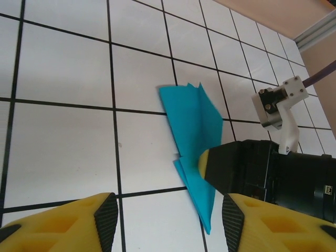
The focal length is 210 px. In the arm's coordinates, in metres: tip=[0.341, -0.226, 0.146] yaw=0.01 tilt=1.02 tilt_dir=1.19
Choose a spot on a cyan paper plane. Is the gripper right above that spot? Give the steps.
Cyan paper plane: pixel (191, 118)
Going straight down, the gripper lands at: (95, 214)
Offset right in the image ≈ 0.117 m
Offset up in the image ≈ 0.134 m
Image right, in the arm's axes = (cos(yaw), sin(yaw)) = (cos(0.01), sin(0.01)) = (1.000, 0.010)
Image up, in the arm's axes = (-sin(yaw), cos(yaw)) = (-0.010, 1.000)
Move = offset right * image right + offset up * image up = 0.117 * (1.000, 0.010) + 0.134 * (-0.010, 1.000) = (0.116, 0.135) m
Goal = tip + move = (0.341, -0.226) + (0.116, 0.135) = (0.457, -0.091) m
Distance to move = sqrt(0.116^2 + 0.135^2) = 0.178 m
Lined up (within 0.02 m)? 0.178 >= 0.02, so no
